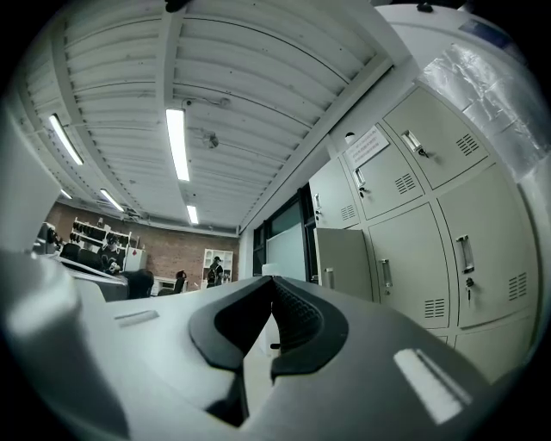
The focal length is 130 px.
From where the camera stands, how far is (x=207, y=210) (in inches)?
142.13

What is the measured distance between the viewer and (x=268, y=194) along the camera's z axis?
9.066 feet

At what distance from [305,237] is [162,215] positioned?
4.723m

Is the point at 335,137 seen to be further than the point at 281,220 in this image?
No

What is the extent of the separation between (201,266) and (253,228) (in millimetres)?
2329

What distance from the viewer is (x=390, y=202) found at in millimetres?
421

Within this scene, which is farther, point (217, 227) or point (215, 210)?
point (217, 227)

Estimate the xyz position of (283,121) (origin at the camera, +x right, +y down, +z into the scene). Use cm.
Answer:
(10.2, -125.0, 147.3)

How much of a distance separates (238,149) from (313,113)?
1196 millimetres

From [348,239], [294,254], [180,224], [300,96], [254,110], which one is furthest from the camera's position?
[180,224]

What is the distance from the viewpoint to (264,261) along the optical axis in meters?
3.293

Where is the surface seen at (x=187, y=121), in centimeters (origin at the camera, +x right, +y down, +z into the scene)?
(-117.8, -127.7, 129.9)

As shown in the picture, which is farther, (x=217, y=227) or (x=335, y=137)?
(x=217, y=227)

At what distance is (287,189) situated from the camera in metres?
2.378

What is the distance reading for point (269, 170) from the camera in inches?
92.43

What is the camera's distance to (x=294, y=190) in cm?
241.8

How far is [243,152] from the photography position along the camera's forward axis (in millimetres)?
1910

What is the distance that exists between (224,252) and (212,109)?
171.92 inches

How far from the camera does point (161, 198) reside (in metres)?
2.802

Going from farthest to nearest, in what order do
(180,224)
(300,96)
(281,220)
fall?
(180,224), (281,220), (300,96)

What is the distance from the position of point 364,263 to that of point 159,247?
5.549 meters

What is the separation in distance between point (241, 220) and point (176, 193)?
2.256 m

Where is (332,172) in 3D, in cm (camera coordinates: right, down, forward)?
(34.6, -26.9, 73.3)
